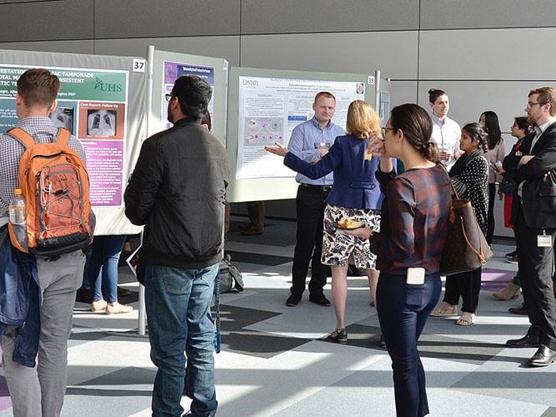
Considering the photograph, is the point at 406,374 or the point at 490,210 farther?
the point at 490,210

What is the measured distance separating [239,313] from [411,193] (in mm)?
3225

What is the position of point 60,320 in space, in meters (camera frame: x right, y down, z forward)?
(-0.91, 0.47, 3.52)

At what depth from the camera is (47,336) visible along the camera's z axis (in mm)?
3492

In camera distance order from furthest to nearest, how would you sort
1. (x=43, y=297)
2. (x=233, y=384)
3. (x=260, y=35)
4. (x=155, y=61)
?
(x=260, y=35)
(x=155, y=61)
(x=233, y=384)
(x=43, y=297)

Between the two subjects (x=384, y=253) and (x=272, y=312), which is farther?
(x=272, y=312)

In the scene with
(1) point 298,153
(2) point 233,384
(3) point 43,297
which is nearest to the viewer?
(3) point 43,297

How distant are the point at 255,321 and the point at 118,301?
125 cm

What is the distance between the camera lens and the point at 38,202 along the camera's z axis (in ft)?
11.0

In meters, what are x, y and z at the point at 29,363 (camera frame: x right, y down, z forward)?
(-1.01, 0.63, 3.43)

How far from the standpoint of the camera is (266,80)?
25.1 feet

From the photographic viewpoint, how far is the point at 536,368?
16.8ft

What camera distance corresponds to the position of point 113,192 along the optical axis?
5554 millimetres

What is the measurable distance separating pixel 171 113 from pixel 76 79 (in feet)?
6.00

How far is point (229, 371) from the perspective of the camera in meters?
4.94

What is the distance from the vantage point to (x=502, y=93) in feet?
35.0

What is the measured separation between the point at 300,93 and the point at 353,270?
5.79ft

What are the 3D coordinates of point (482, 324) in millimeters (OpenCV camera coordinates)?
(1505, 857, 6263)

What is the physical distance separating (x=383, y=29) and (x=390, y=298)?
8.39 m

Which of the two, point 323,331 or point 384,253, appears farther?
point 323,331

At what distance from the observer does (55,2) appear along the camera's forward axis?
1420 centimetres

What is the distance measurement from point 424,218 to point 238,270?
4.62 m

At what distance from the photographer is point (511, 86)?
10.6 m
